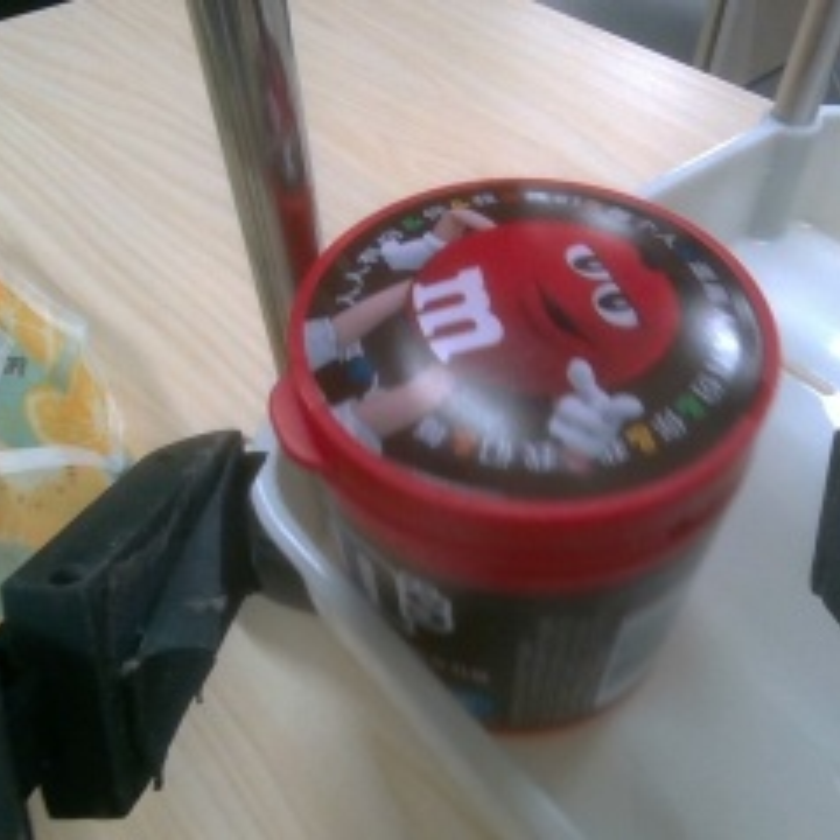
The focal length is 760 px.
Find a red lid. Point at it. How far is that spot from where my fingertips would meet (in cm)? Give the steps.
Where the fingertips would meet: pixel (524, 464), depth ~ 11.2 cm
Red lid: pixel (519, 404), depth ~ 9.3 cm
Forward = object depth - fingertip depth = 9.3 - 11.2 = -1.9 cm
Right of the fingertips ~ -0.2 cm
Down from the fingertips ~ -0.8 cm
Straight-line distance = sqrt(forward**2 + right**2 + down**2) = sqrt((-1.9)**2 + (-0.2)**2 + (-0.8)**2) = 2.1 cm
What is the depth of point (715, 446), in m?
0.090
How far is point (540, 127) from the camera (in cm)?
35.7
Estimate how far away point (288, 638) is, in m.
0.194
